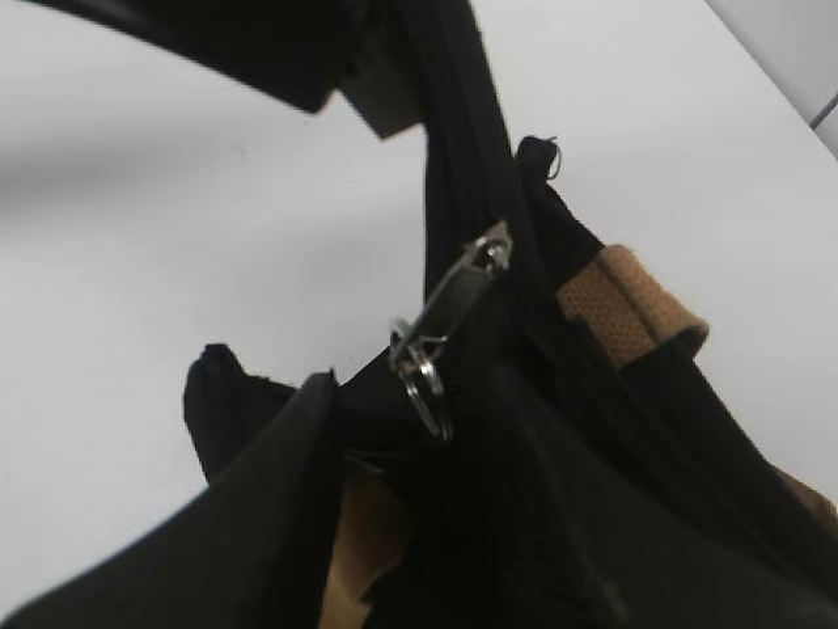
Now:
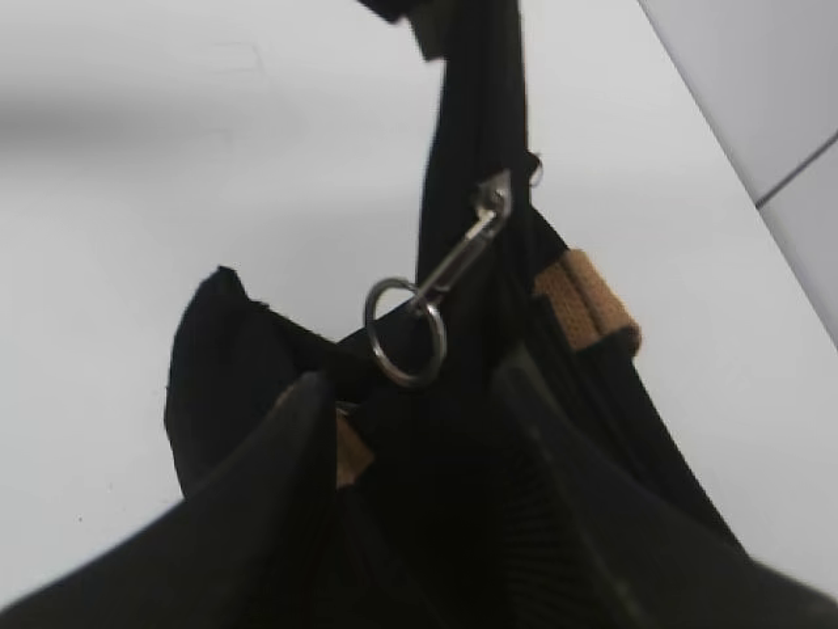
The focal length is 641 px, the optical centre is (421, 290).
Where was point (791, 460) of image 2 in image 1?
out of view
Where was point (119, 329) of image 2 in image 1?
[150, 372]
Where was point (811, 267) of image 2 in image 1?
out of view
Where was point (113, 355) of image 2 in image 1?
[148, 400]
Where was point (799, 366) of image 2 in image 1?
out of view
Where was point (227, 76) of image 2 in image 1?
[213, 90]
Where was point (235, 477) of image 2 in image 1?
on the gripper
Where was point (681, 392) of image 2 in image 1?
[741, 340]
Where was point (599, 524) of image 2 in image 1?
on the gripper
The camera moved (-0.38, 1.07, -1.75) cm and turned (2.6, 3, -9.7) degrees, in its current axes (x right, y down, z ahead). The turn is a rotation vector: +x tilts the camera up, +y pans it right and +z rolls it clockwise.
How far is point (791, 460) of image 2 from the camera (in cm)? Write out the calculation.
Match in image 1: out of view, so can't triangulate
Depth by eye ~ 35.4 cm
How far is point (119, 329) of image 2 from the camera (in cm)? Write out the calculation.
Match in image 1: (150, 372)
Lens distortion: small
With the camera's turn undone = (150, 372) rotated by (-2.6, -3, 9.7) degrees = (95, 353)
Disparity in x = 95 - 119 = -24 px
Pixels from centre = 95 - 421 = -326 px
Depth = (focal length * move right - pixels from centre * move ahead) / disparity = (641 * (-0.38) - (-326) * (-1.75)) / (-24) = (-243.58 - 570.5) / (-24) = -814.08 / (-24) = 33.9 cm
